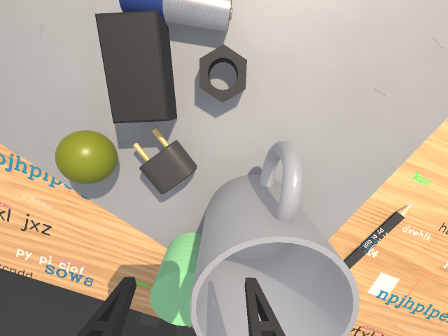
gripper-frame up/down to the battery - Up: 10 centimeters.
gripper-frame up/down to the block - Up: 7 centimeters.
gripper-frame up/down to the nut - Up: 7 centimeters.
the cylinder depth along approach from the gripper tips - 5 centimeters.
sideways offset of the pencil from fingertips - Right: 15 centimeters.
gripper tip distance to the charger - 10 centimeters.
